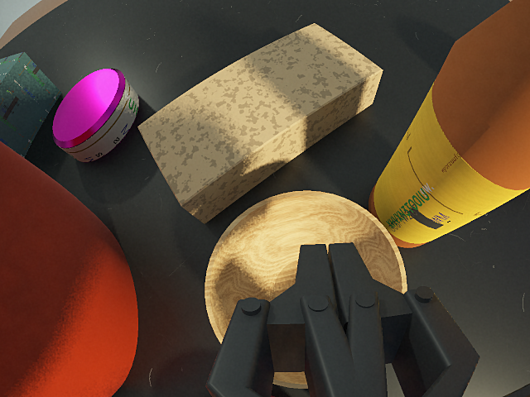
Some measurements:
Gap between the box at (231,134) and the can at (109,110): 1.7 inches
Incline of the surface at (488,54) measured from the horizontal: 69 deg
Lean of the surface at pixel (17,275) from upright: 0 deg
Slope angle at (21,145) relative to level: 90 deg
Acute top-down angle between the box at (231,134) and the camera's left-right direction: 36 deg
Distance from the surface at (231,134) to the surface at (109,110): 4.4 inches
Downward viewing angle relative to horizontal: 69 deg
